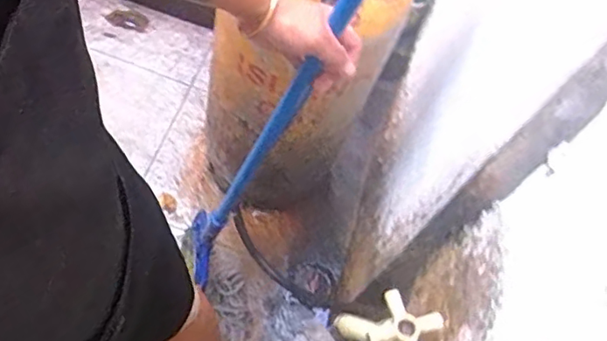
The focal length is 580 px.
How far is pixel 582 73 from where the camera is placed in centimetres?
56.6

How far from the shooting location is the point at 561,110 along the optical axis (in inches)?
23.63

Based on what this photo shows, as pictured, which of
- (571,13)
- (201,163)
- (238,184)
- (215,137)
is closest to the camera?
(571,13)

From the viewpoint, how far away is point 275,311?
129.7 centimetres

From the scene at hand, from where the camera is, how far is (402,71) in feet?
4.992

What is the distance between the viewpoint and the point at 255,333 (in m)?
1.256

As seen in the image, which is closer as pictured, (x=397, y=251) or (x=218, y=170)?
(x=397, y=251)

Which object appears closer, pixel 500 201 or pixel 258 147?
pixel 500 201

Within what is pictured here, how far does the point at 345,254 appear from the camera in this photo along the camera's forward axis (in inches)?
52.57

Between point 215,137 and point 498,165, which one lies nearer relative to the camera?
point 498,165

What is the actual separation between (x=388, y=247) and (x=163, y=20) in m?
0.947

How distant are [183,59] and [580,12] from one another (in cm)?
100.1

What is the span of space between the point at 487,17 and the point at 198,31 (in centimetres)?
76.9

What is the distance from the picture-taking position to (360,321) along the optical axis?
52.2cm

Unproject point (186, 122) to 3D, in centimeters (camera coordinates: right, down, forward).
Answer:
(-30.1, -12.2, 145.6)

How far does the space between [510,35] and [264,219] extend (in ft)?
2.141

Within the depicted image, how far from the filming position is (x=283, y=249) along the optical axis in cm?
135.1

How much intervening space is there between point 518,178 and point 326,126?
1.463ft

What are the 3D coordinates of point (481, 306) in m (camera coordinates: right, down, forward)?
(0.172, 0.136, 0.641)

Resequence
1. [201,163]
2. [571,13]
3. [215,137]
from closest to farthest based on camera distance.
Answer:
[571,13], [215,137], [201,163]

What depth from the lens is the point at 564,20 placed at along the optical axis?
2.612 ft

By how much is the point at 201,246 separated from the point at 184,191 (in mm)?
281

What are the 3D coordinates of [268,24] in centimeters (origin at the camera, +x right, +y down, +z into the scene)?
(-3.9, -15.1, 60.2)
